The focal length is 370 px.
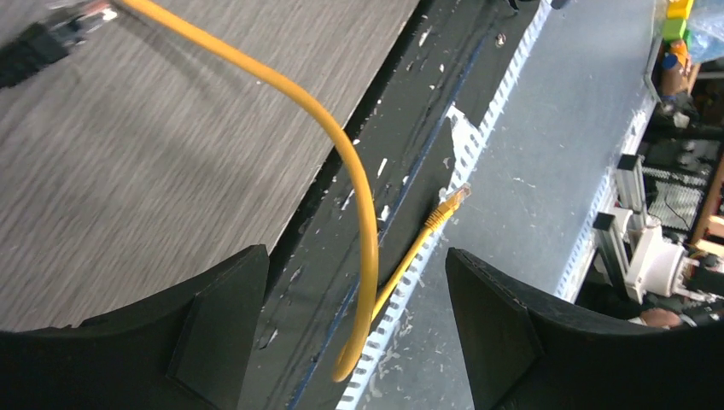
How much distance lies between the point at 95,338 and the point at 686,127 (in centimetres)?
389.9

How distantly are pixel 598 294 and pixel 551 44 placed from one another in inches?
27.97

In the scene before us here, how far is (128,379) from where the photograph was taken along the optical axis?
0.061 metres

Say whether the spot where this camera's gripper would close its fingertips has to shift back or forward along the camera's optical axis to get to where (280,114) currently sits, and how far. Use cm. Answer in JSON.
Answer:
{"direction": "forward", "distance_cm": 4.6}

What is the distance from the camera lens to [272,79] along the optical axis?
0.147 metres

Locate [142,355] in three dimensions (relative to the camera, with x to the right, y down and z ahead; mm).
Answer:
(-39, 26, 64)

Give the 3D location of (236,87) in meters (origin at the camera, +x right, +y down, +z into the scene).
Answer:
(-0.060, -0.057, 0.176)

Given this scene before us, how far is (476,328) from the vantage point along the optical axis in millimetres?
109

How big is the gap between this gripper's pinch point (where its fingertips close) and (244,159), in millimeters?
80

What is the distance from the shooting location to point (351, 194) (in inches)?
9.41

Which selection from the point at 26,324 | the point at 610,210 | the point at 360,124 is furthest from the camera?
the point at 610,210

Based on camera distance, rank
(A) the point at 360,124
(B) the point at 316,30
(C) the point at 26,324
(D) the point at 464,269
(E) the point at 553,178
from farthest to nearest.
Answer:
(E) the point at 553,178 → (A) the point at 360,124 → (B) the point at 316,30 → (C) the point at 26,324 → (D) the point at 464,269

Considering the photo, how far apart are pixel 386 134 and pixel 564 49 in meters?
0.280

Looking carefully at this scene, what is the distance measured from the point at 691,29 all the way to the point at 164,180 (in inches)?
34.39

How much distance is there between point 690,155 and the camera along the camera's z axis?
291.4 centimetres

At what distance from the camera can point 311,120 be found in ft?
0.684

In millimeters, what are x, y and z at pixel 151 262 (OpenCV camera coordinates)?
(-97, 26, 168)

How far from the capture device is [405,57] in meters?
0.244

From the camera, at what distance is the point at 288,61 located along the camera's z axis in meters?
0.191

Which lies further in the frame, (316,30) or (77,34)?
(316,30)

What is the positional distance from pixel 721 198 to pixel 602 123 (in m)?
2.613

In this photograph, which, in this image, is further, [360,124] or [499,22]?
[499,22]

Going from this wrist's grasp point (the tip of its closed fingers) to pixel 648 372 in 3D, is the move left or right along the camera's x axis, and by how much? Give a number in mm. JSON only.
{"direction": "right", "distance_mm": 41}

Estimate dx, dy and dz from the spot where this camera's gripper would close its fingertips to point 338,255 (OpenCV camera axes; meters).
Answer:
(-0.012, 0.015, 0.094)

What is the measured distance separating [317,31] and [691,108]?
3809 millimetres

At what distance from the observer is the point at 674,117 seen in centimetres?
284.3

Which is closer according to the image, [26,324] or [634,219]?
[26,324]
